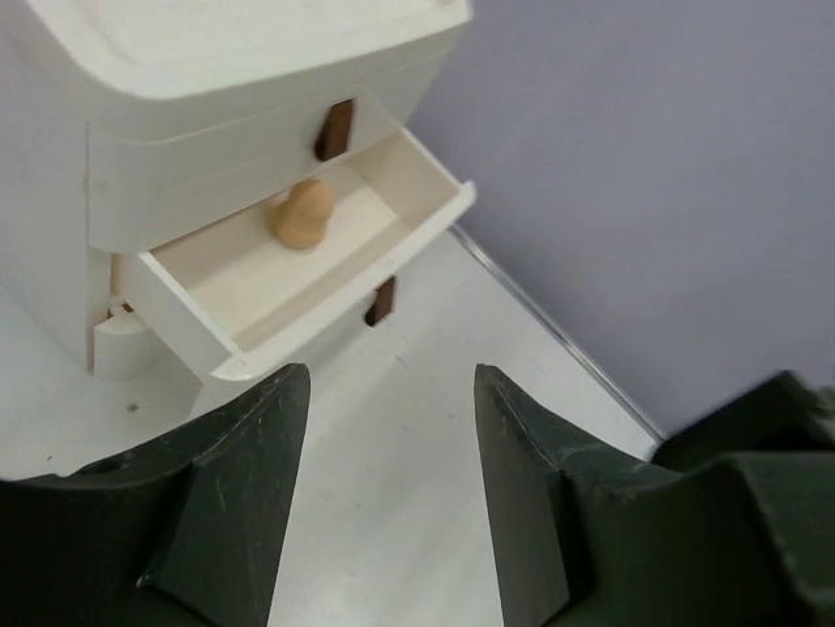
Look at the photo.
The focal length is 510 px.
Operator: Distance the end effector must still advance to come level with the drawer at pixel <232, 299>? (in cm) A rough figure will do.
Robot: 14 centimetres
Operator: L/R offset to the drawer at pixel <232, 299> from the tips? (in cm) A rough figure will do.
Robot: left 11 centimetres
